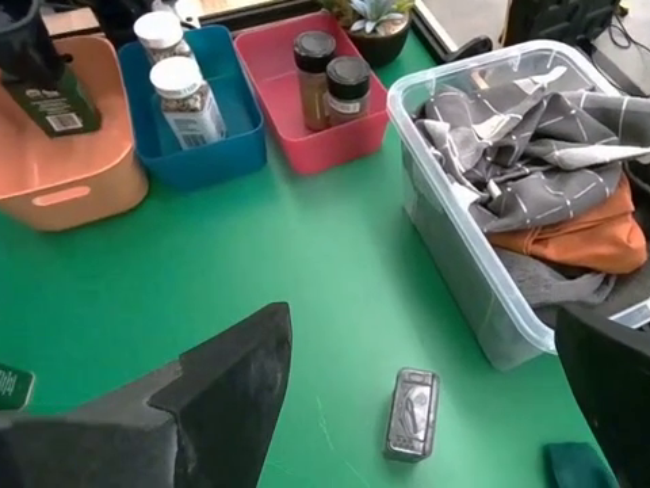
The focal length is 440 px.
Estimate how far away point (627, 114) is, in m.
0.333
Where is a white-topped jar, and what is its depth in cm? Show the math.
Location: (188, 107)
Endpoints: (163, 110), (211, 92)
Apparent size = sqrt((211 - 163)^2 + (110 - 92)^2) = 51 px
Physical size: about 5.1 cm
Distance from the camera = focal length * physical size / apparent size = 440 * 5.1 / 51 = 44.0 cm
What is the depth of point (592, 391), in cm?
9.0
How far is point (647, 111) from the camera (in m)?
0.325
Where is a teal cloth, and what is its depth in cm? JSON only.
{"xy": [574, 462], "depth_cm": 34.8}
